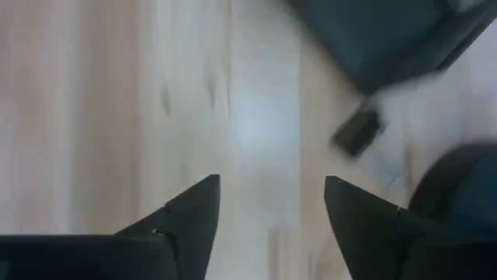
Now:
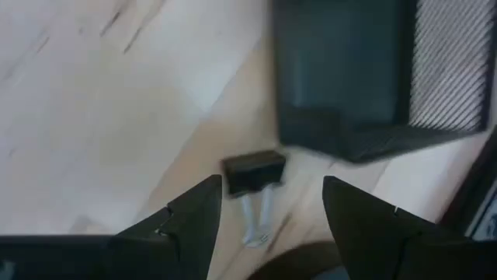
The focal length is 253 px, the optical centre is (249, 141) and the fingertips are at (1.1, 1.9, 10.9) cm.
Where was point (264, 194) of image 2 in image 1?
[379, 140]
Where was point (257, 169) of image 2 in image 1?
[362, 127]
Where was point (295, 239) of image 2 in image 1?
[427, 161]
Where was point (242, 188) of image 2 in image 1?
[361, 146]
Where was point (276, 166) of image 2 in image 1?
[372, 119]
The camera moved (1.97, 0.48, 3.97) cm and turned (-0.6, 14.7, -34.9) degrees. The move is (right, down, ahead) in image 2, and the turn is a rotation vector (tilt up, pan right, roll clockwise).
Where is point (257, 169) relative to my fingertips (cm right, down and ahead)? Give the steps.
In image 1: (362, 127)
Lens distortion: small
Without the rotation = (362, 127) rotated by (0.6, -14.7, 34.9) degrees = (284, 169)
Disparity in x = 284 - 257 = 27 px
Pixels from centre = 284 - 249 = 35 px
Depth = (focal length * move right - pixels from centre * move ahead) / disparity = (253 * 1.97 - 35 * 3.97) / 27 = (498.41 - 138.95) / 27 = 359.46 / 27 = 13.3 cm
Right of the camera = (x - centre x) * depth / focal length = (257 - 249) * 13.3 / 253 = 0.4 cm
Down from the camera = (y - centre y) * depth / focal length = (169 - 141) * 13.3 / 253 = 1.5 cm
Offset = (right, down, depth) - fingertips = (0.4, 1.5, 13.3) - (1.1, 1.9, 10.9) = (-0.7, -0.4, 2.4) cm
Between the fingers? no
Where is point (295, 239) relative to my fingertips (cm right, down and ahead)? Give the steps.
In image 1: (427, 161)
Lens distortion: small
Without the rotation = (427, 161) rotated by (0.6, -14.7, 34.9) degrees = (310, 225)
Disparity in x = 310 - 295 = 15 px
Pixels from centre = 310 - 249 = 61 px
Depth = (focal length * move right - pixels from centre * move ahead) / disparity = (253 * 1.97 - 61 * 3.97) / 15 = (498.41 - 242.17) / 15 = 256.24 / 15 = 17.1 cm
Right of the camera = (x - centre x) * depth / focal length = (295 - 249) * 17.1 / 253 = 3.1 cm
Down from the camera = (y - centre y) * depth / focal length = (239 - 141) * 17.1 / 253 = 6.6 cm
Offset = (right, down, depth) - fingertips = (3.1, 6.6, 17.1) - (1.1, 1.9, 10.9) = (2.0, 4.7, 6.2) cm
Between the fingers? no
